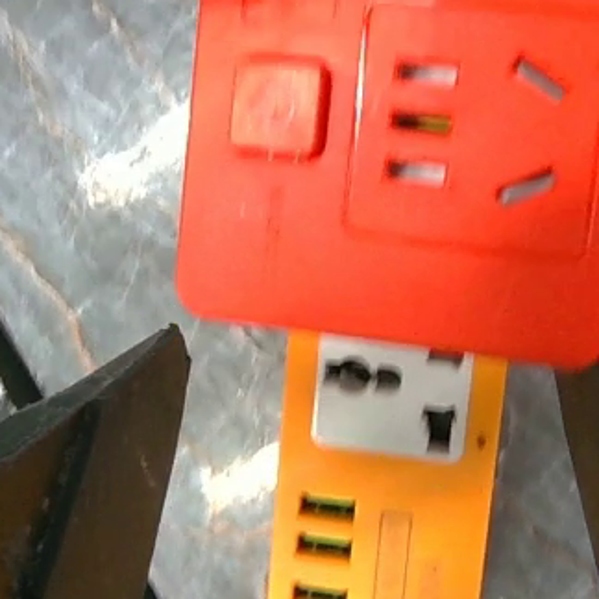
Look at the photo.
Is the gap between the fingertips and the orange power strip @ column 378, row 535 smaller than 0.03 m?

nope

